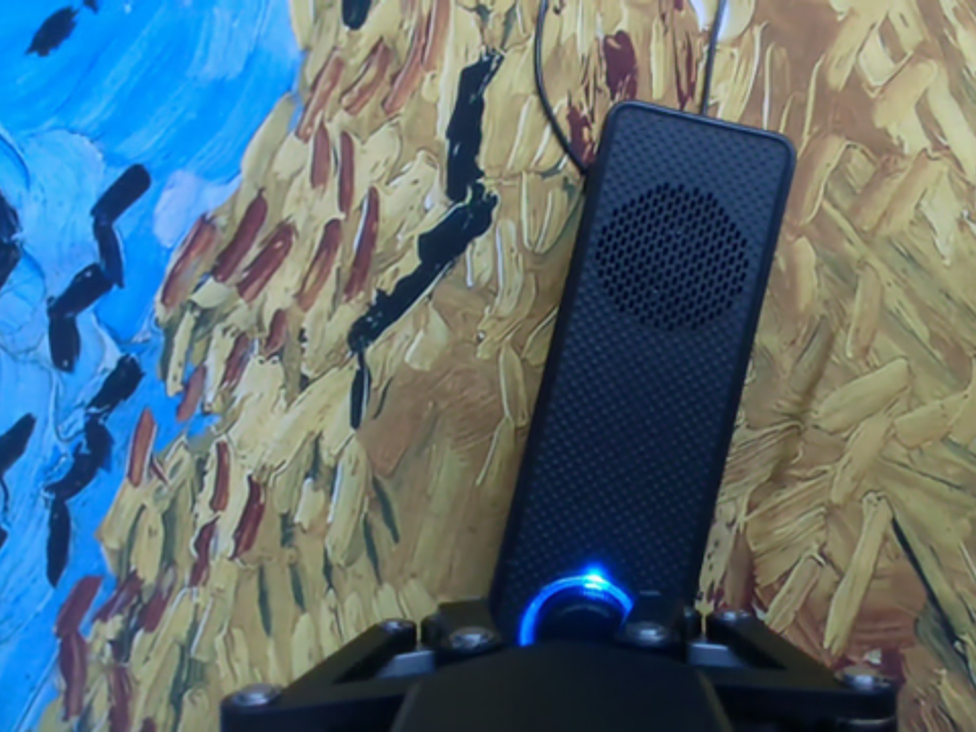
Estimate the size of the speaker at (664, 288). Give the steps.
True size ≈ 14.2 cm
Opposite edges: (592, 596), (705, 119)
Size in pixels = √((705 - 592)² + (596 - 119)²) = 490 px
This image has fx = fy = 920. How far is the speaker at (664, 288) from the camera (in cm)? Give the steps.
Distance = focal length · true size / size in pixels = 920 · 14.2 / 490 = 26.7 cm
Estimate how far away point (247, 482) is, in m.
0.308
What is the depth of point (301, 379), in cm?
31.1
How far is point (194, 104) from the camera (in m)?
0.310
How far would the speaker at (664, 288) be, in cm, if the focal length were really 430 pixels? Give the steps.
Distance = focal length · true size / size in pixels = 430 · 14.2 / 490 = 12.5 cm
